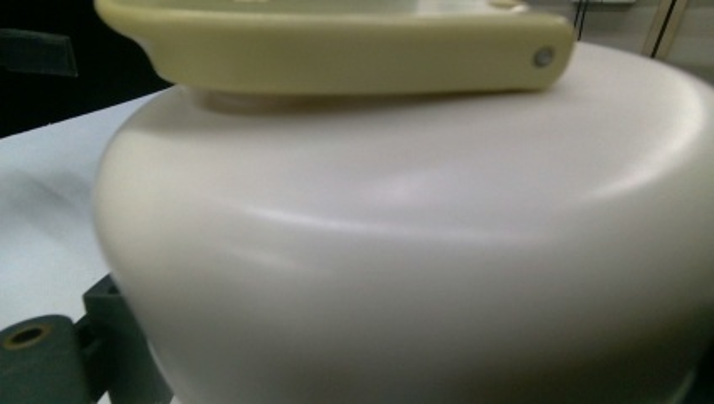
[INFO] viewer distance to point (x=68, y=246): 21.3 centimetres
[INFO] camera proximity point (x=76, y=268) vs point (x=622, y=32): point (x=76, y=268)
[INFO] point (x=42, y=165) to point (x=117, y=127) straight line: 8.1 centimetres
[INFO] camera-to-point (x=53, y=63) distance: 22.3 centimetres
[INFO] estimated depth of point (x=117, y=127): 37.2 centimetres
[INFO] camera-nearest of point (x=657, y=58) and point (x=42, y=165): point (x=42, y=165)
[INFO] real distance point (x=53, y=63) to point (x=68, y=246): 11.3 centimetres
